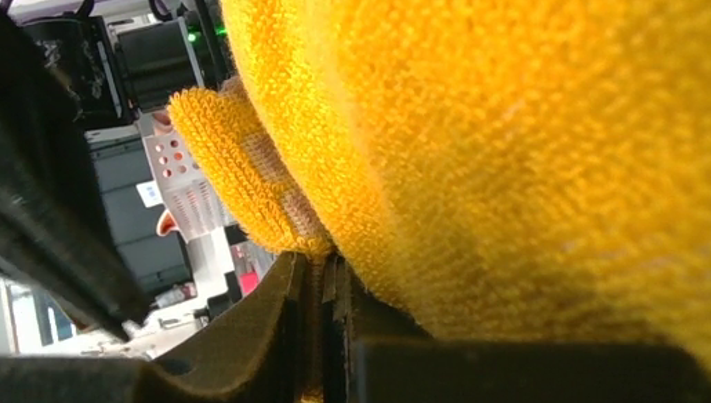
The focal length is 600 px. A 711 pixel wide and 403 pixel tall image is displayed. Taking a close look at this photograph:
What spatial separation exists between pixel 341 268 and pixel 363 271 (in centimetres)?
1.2

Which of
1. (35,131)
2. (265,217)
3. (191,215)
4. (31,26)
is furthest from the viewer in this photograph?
(191,215)

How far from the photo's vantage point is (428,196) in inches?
3.23

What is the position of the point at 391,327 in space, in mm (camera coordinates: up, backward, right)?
(-19, -90, 5)

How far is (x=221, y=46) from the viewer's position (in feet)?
1.402

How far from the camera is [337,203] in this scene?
0.356 ft

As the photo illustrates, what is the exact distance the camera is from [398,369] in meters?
0.040

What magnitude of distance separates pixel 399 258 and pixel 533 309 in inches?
1.11

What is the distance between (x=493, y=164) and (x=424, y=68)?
0.048 feet

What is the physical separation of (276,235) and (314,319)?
2.4cm

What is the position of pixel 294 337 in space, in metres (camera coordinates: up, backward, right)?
(-0.023, -0.103, -0.010)

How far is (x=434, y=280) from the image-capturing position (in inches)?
3.55

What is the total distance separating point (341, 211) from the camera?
0.109m

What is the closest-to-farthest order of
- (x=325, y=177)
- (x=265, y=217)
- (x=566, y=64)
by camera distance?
(x=566, y=64), (x=325, y=177), (x=265, y=217)

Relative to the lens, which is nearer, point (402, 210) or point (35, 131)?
point (402, 210)

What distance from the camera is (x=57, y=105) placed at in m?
0.188

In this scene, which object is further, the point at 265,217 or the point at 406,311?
the point at 265,217

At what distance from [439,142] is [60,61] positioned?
0.382 metres

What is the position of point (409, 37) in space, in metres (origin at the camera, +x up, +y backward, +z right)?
(0.020, -0.072, 0.007)

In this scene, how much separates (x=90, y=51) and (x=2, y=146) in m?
0.295

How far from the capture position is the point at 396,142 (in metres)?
0.082

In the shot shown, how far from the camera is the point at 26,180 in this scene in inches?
5.47

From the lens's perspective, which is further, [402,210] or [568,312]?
[402,210]
